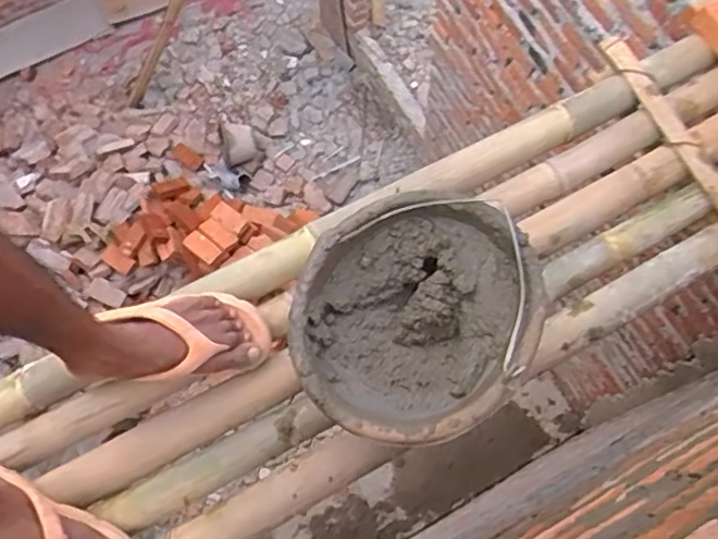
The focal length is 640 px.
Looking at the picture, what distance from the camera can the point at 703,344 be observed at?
1598 millimetres

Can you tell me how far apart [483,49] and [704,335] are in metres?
1.04

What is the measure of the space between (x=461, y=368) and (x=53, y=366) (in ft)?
1.77

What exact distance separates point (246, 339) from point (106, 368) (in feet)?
0.57

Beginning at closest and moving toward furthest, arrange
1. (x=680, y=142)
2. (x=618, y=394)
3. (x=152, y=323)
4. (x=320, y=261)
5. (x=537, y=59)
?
(x=320, y=261)
(x=152, y=323)
(x=680, y=142)
(x=537, y=59)
(x=618, y=394)

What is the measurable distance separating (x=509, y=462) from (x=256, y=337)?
204.4 cm

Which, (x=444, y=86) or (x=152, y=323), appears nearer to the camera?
(x=152, y=323)

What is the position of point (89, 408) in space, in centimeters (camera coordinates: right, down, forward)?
(-35.7, 18.5, 86.7)

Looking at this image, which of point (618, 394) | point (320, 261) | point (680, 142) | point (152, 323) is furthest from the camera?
point (618, 394)

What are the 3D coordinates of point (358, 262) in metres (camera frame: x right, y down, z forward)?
(0.000, -0.008, 0.763)

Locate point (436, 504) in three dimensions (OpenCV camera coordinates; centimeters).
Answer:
(31.6, 95.2, 259.5)

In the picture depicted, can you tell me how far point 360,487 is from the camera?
2.64 m

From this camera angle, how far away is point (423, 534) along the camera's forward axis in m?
2.52

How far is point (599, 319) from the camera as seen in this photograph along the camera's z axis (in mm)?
873

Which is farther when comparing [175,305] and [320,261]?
[175,305]

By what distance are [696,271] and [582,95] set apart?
34.0 cm

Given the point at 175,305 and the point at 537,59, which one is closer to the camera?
the point at 175,305

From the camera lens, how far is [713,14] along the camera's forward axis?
3.269 feet

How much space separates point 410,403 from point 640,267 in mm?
415

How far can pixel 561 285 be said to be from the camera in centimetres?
92.5

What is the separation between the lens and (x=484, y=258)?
75.9cm

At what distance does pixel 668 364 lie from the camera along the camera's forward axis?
181.1 cm

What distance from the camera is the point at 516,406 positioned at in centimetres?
277.2
